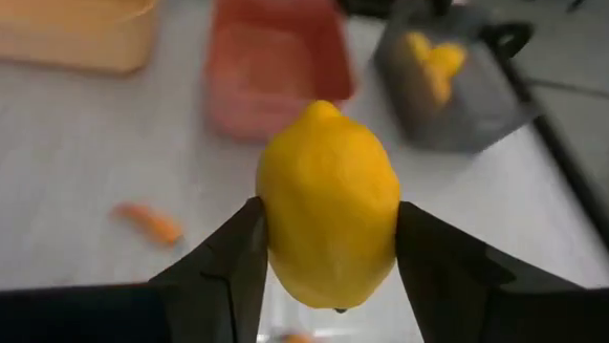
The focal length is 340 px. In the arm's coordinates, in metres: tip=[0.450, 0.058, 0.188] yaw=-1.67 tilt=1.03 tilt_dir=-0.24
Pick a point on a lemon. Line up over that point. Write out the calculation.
Lemon: at (328, 206)
Where the gripper would land: (332, 215)
Offset right in the picture ≈ -0.008 m
Offset up in the picture ≈ -0.009 m, after correcting for the viewing angle (in raw pixels, the point is above the landing spot)
Picture right, in the arm's axes = (cos(yaw), sin(yaw)) = (cos(-1.67), sin(-1.67)) = (-0.099, -0.995)
Picture up, in the arm's axes = (-sin(yaw), cos(yaw)) = (0.995, -0.099)
Move = offset right · picture right + offset up · picture up = -0.008 · (-0.099, -0.995) + (-0.009) · (0.995, -0.099) = (-0.008, 0.009) m
Target = tip + move = (0.450, 0.058) + (-0.008, 0.009) = (0.442, 0.067) m
Distance to move = √((-0.008)² + 0.009²) = 0.012 m
Lined up already (within 0.02 m)? 0.012 < 0.02, so yes
